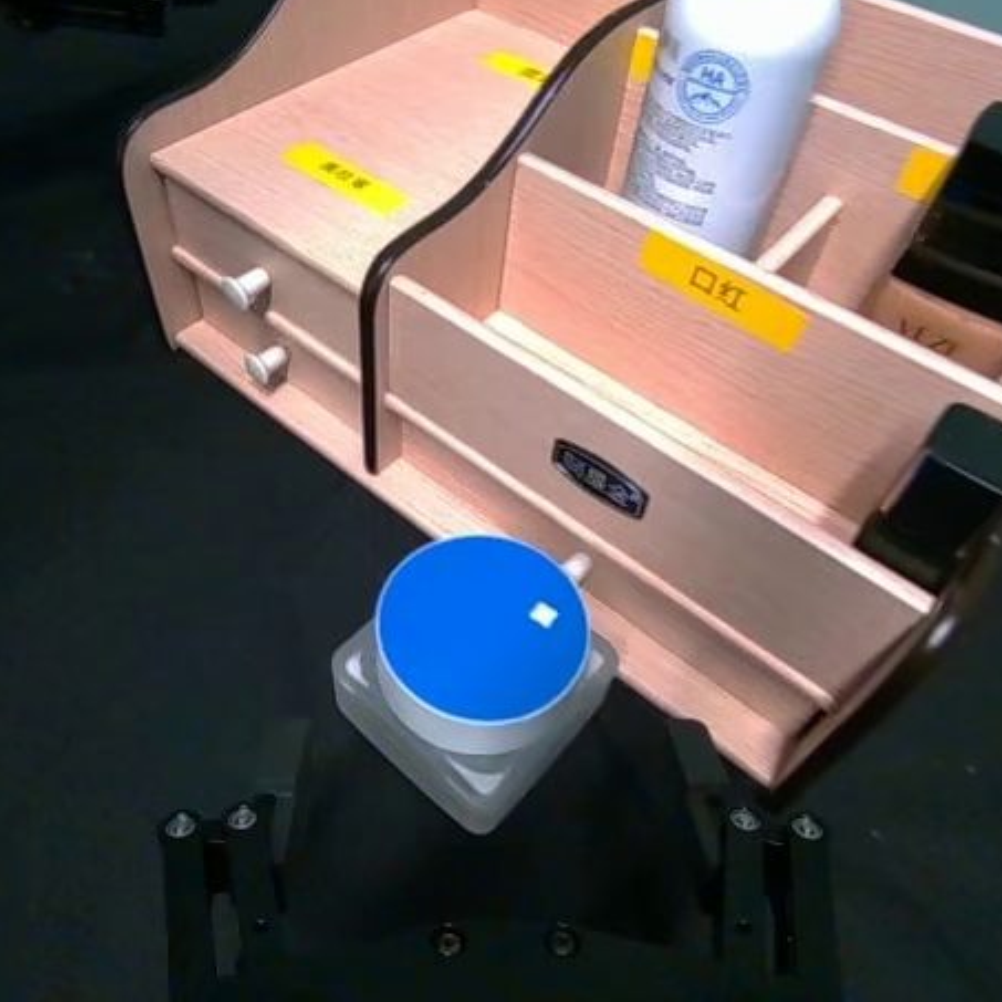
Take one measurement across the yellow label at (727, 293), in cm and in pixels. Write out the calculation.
True size ≈ 5.0 cm
Endpoints: (641, 244), (799, 335)
Size in the image = sqrt((799 - 641)^2 + (335 - 244)^2) = 182 px
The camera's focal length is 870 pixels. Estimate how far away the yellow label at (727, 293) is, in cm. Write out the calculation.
Depth = focal length * true size / size in the image = 870 * 5.0 / 182 = 23.9 cm
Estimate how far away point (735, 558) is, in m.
0.214
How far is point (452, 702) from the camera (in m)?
0.206
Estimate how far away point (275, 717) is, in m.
0.255
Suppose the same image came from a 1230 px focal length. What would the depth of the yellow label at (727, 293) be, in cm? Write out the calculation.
Depth = focal length * true size / size in the image = 1230 * 5.0 / 182 = 33.8 cm
